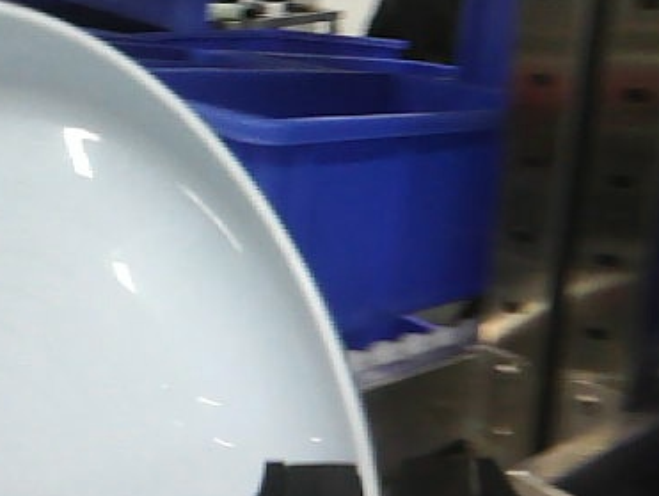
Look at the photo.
Looking at this photo, what's the depth of the point at 629,100? Reply in plain English.
The camera sees the point at 629,100 at a depth of 0.500 metres.
Next, the distance between the point at 389,185 and the plate located at 38,381. Reply in plain English.
A string stretched from the point at 389,185 to the plate located at 38,381 would measure 0.489 metres.
Which is the more faraway one, the plate located at 38,381 or the point at 578,253? Reply in plain English.
Of the plate located at 38,381 and the point at 578,253, the one farther from the camera is the point at 578,253.
Distance of the point at 142,267 from the lens? Reply in plain English.
The distance between the lens and the point at 142,267 is 0.166 metres.
Which is at a greater distance from the camera, the point at 269,134 or the point at 222,358? Reply in plain English.
Of the point at 269,134 and the point at 222,358, the camera is farther from the point at 269,134.
How far is the point at 423,422 from me, looking through this camera? Reply in plain English.
From the lens, the point at 423,422 is about 0.627 metres away.
The point at 222,358 is how far from the point at 629,100? Reply in plain English.
The actual distance between the point at 629,100 and the point at 222,358 is close to 0.404 metres.
